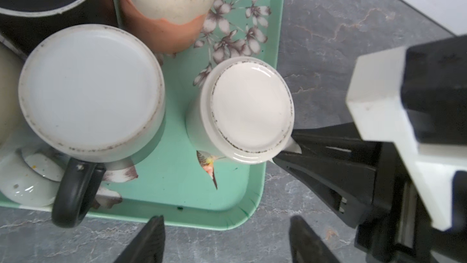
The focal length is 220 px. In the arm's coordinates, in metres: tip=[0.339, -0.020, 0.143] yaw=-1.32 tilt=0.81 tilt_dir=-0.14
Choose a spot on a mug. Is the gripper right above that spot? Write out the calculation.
Mug: at (251, 108)
Spot straight below the gripper: (173, 192)
Offset right in the image ≈ 0.041 m
Offset up in the image ≈ 0.063 m
Image right, in the arm's axes = (cos(yaw), sin(yaw)) = (cos(-1.32), sin(-1.32)) = (0.248, -0.969)
Image up, in the arm's axes = (-sin(yaw), cos(yaw)) = (0.969, 0.248)
Move = offset right * image right + offset up * image up = 0.041 * (0.248, -0.969) + 0.063 * (0.969, 0.248) = (0.071, -0.024) m
Goal = tip + move = (0.339, -0.020) + (0.071, -0.024) = (0.410, -0.044) m
Distance to move = sqrt(0.071^2 + (-0.024)^2) = 0.075 m
Lined up (within 0.02 m)? 0.075 >= 0.02, so no
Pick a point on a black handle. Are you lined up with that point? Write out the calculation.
Black handle: at (76, 195)
Spot straight below the gripper: (173, 192)
Offset right in the image ≈ -0.069 m
Offset up in the image ≈ 0.007 m
Image right, in the arm's axes = (cos(yaw), sin(yaw)) = (cos(-1.32), sin(-1.32)) = (0.248, -0.969)
Image up, in the arm's axes = (-sin(yaw), cos(yaw)) = (0.969, 0.248)
Move = offset right * image right + offset up * image up = -0.069 * (0.248, -0.969) + 0.007 * (0.969, 0.248) = (-0.010, 0.069) m
Goal = tip + move = (0.339, -0.020) + (-0.010, 0.069) = (0.329, 0.049) m
Distance to move = sqrt((-0.010)^2 + 0.069^2) = 0.070 m
Lined up (within 0.02 m)? 0.070 >= 0.02, so no
